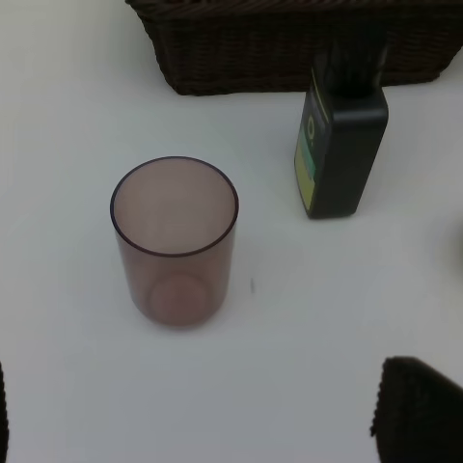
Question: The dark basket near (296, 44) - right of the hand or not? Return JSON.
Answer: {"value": true}

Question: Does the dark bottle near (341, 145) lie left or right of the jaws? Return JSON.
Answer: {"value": "right"}

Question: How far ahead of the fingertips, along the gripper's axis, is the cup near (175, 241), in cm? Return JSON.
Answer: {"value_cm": 23.9}

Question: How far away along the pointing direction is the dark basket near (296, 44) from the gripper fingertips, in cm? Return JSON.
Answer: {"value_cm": 39.8}

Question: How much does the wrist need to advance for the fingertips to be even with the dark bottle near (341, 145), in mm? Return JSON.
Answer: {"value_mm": 263}

